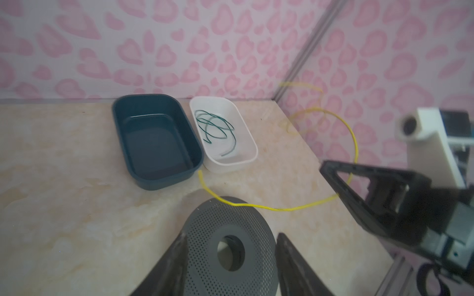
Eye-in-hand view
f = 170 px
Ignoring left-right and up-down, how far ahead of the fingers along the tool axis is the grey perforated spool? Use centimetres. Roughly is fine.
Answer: 17 centimeters
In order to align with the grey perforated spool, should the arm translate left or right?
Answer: Left
